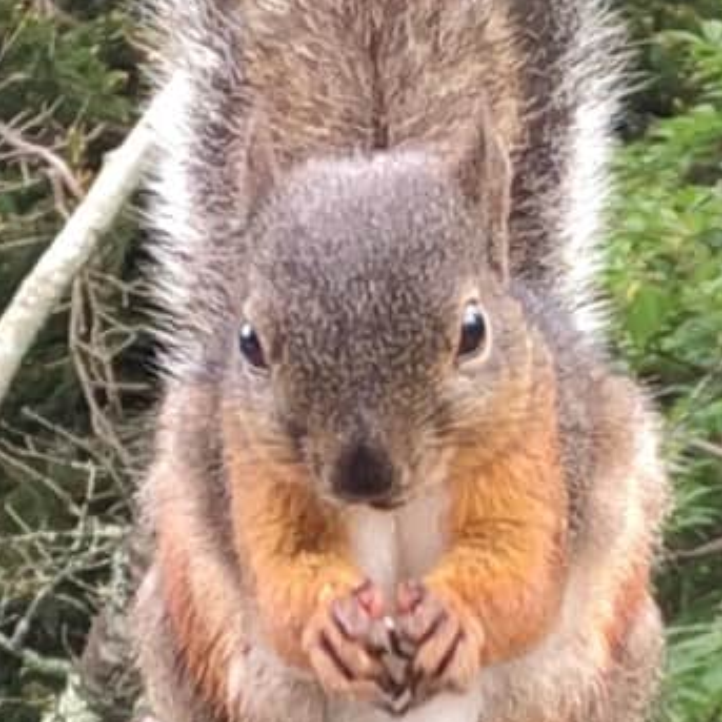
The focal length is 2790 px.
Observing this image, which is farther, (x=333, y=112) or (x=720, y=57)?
(x=720, y=57)

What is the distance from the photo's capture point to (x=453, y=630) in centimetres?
220

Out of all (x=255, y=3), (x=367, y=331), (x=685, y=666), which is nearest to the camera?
(x=367, y=331)

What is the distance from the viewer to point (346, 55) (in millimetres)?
2525

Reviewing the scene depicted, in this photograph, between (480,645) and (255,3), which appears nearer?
(480,645)

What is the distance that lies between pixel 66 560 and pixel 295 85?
3.51 m

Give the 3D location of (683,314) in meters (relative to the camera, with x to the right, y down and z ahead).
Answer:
(0.54, -0.08, 4.70)

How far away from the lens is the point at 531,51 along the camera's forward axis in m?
2.73

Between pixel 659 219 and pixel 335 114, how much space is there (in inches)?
85.0

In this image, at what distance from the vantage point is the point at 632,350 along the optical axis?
4592mm

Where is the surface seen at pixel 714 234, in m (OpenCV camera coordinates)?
(0.60, -0.22, 4.75)

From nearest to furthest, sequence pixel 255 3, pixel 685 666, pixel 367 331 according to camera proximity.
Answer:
pixel 367 331, pixel 255 3, pixel 685 666

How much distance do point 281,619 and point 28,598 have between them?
4250 mm

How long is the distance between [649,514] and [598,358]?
181mm

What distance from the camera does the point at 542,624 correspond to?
7.59ft

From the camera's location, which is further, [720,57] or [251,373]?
[720,57]

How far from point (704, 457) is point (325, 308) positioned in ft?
11.2

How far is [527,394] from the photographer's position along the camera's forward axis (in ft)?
7.45

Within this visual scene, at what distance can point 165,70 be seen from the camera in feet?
9.49

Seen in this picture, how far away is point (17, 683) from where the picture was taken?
696 cm

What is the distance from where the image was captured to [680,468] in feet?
15.5

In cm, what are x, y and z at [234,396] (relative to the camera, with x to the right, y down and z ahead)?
(-10, 3, 228)

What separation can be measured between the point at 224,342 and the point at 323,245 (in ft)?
0.86
